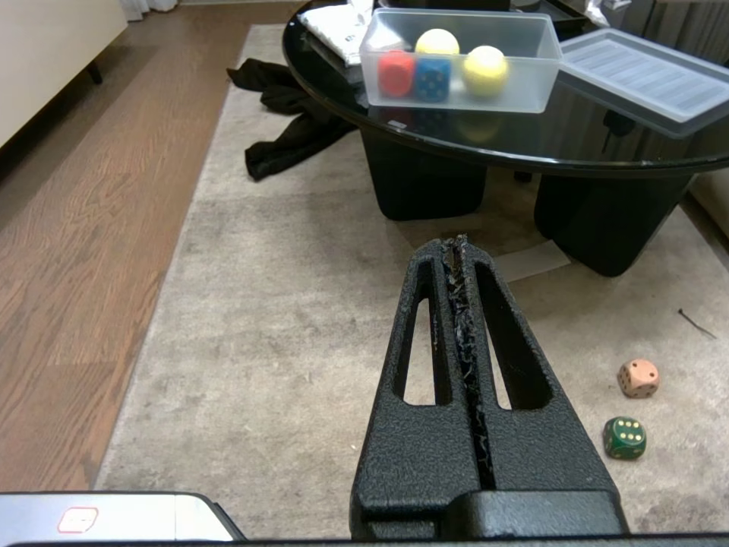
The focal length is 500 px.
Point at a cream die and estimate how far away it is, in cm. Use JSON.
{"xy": [637, 377], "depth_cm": 79.7}
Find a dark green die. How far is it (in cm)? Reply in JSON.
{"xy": [625, 437], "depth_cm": 71.6}
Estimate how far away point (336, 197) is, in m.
1.213
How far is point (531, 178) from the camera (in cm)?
125.3
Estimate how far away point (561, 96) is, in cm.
69.7
